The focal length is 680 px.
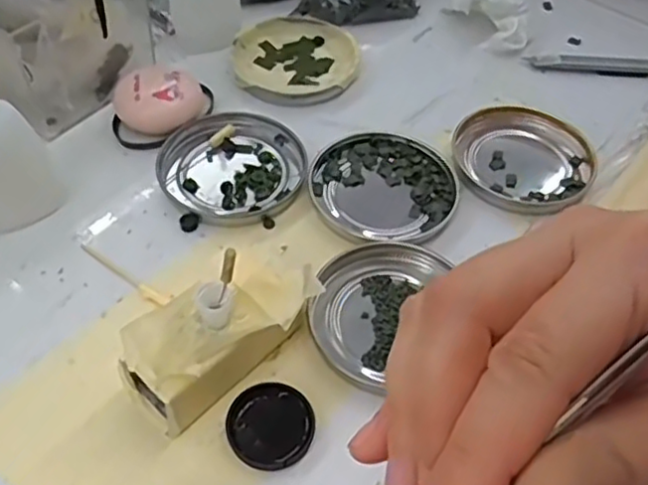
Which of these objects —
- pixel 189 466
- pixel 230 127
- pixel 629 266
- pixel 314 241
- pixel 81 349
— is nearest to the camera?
pixel 629 266

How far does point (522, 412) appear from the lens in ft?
0.451

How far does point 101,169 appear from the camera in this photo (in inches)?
14.77

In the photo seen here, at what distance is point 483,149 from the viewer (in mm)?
397

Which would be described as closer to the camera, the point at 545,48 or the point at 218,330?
the point at 218,330

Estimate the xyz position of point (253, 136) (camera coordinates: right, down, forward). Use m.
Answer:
(-0.041, -0.061, 0.392)

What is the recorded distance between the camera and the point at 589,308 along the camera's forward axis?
14.3 centimetres

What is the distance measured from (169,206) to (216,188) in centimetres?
2.7

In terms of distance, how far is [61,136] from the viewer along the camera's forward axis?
38.7 cm

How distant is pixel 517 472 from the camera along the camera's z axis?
0.135 meters

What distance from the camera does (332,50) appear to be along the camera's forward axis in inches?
17.61

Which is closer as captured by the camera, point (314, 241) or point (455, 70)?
point (314, 241)

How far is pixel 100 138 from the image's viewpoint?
1.275 ft

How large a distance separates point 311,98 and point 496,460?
312 mm

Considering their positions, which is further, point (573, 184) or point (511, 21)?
point (511, 21)

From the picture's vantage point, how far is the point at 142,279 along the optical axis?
12.97 inches

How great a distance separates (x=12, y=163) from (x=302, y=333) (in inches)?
6.32

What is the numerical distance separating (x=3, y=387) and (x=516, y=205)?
0.265 m

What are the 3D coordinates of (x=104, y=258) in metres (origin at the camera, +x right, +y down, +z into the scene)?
(-0.109, 0.008, 0.337)

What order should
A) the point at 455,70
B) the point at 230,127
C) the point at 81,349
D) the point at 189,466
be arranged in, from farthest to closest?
the point at 455,70, the point at 230,127, the point at 81,349, the point at 189,466

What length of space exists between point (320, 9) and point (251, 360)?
268 millimetres

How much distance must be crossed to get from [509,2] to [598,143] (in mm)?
119

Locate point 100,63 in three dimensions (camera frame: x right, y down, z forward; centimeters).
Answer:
(-13.0, -10.4, 39.4)
